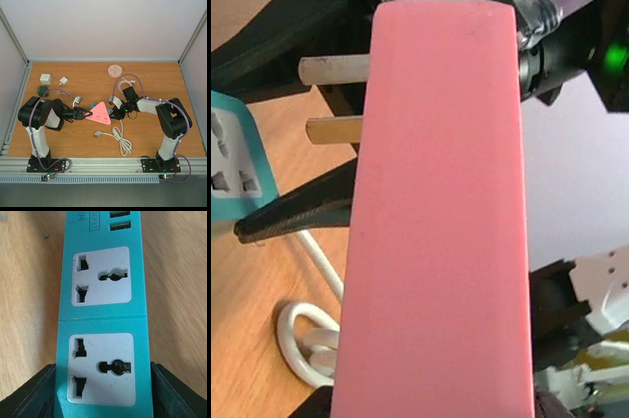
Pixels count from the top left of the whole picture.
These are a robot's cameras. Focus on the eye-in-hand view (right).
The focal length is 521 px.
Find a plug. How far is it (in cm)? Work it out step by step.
Pixel: (436, 260)
Edges: (345, 276), (528, 276)
Apparent size = 528 − 345 = 183 px
True size ≈ 3.1 cm
Depth = focal length × true size ÷ apparent size = 521 × 3.1 ÷ 183 = 8.8 cm
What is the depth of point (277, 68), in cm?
21.7
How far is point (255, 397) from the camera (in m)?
0.210
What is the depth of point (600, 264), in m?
0.474
